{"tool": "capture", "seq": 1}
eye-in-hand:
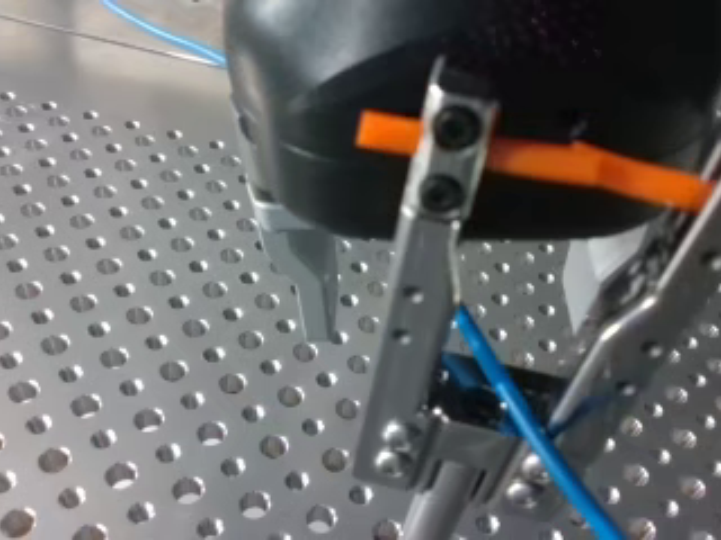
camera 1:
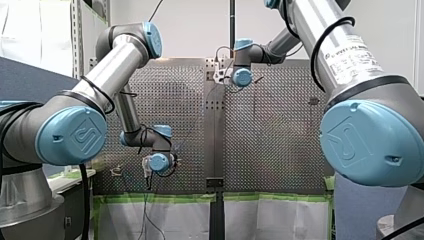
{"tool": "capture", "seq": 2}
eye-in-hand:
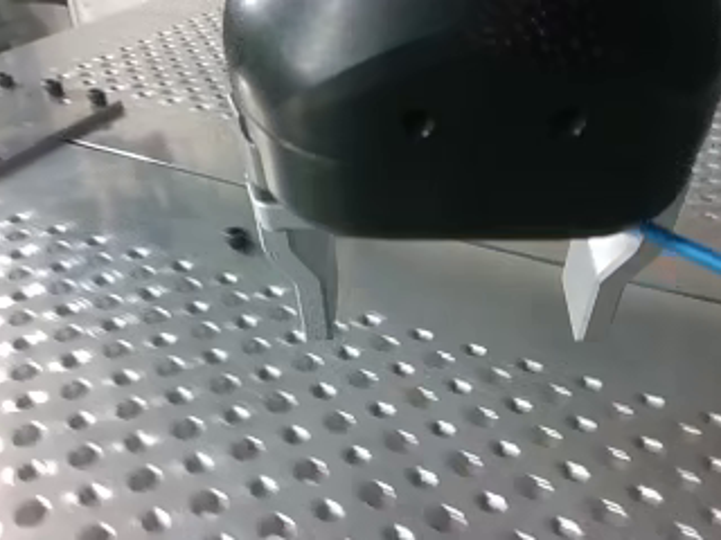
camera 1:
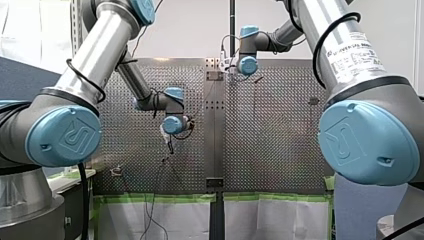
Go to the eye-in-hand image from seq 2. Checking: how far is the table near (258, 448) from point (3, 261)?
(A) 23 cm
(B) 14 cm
B
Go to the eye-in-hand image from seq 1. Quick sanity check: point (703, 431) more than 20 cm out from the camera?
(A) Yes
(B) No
A
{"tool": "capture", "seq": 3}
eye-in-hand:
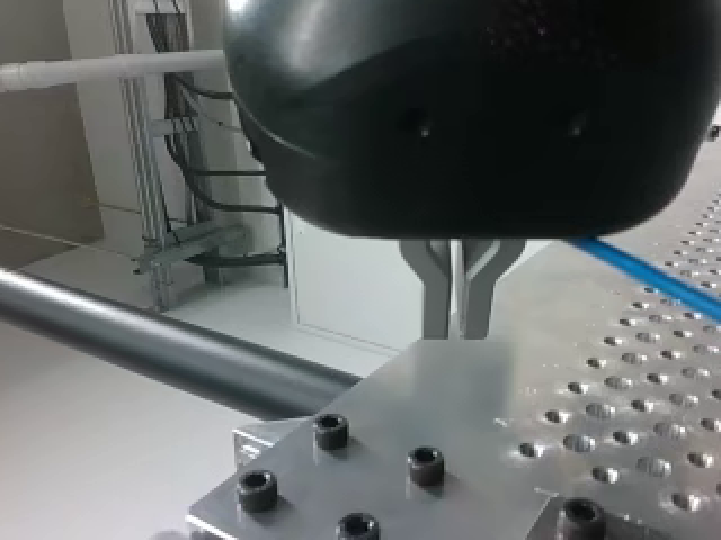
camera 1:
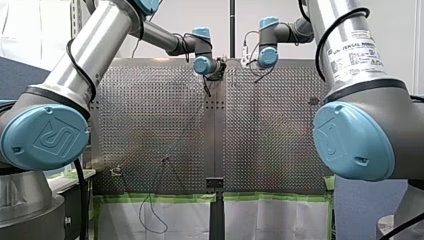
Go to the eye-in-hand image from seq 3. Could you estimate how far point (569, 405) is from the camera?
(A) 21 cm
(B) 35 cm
A
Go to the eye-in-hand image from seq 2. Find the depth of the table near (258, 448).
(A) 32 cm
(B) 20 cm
B
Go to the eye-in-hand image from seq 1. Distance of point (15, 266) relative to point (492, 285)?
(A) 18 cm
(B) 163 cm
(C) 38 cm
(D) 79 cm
A
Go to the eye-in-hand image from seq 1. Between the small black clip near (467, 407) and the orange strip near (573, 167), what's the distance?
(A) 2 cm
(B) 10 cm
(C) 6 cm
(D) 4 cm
D
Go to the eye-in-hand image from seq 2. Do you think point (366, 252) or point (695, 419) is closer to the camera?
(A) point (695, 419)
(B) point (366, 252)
A
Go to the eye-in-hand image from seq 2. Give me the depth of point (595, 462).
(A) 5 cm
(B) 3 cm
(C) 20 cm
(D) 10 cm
C
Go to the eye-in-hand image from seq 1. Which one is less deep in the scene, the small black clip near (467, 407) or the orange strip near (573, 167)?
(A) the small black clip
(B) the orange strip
B
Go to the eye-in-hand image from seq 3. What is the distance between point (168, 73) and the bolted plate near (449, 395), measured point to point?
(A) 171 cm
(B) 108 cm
A
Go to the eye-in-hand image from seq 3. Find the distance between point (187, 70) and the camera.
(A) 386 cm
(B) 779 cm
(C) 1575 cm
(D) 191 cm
D
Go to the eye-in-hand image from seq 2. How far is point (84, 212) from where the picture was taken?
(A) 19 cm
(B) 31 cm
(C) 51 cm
B
